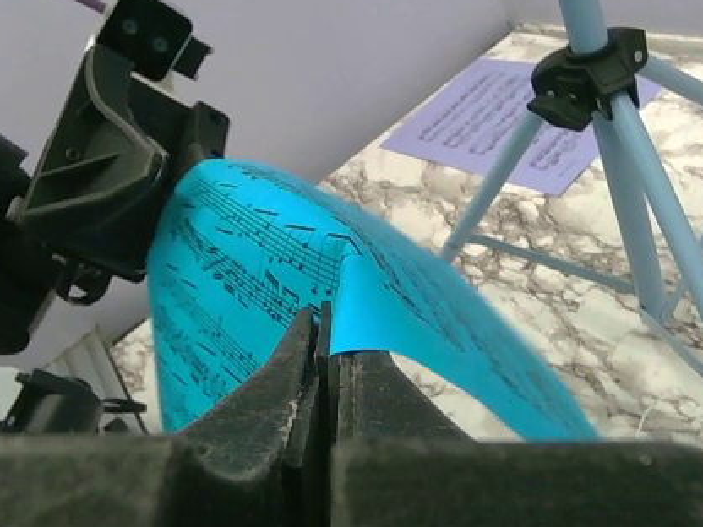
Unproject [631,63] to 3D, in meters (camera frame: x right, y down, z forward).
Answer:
(0.142, -0.101, 0.327)

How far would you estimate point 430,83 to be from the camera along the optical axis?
96.9 centimetres

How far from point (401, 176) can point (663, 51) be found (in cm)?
34.1

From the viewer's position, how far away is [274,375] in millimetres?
103

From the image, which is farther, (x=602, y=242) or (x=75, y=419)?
(x=602, y=242)

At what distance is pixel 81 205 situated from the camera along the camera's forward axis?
0.854ft

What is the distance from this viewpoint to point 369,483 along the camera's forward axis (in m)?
0.036

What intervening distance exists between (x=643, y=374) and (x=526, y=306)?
12.0cm

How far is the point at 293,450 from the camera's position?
0.268 ft

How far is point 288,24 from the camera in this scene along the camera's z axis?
827 mm

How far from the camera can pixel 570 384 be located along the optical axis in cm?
49.8

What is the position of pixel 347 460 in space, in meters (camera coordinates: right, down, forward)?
(0.000, 0.012, 0.041)

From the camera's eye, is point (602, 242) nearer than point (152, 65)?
No

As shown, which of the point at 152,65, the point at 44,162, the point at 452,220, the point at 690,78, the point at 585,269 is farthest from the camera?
the point at 452,220

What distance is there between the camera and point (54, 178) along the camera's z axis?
0.908ft

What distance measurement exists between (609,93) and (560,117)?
2.6cm

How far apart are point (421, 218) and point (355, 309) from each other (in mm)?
582

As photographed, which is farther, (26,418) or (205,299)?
(26,418)

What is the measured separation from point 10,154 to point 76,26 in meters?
0.416

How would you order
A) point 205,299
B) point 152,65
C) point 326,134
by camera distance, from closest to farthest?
point 205,299 < point 152,65 < point 326,134

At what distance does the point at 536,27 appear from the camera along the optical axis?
946 millimetres

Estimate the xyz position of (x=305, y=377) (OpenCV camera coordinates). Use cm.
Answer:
(-0.7, 1.8, 10.6)

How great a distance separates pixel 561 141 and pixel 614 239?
0.174m
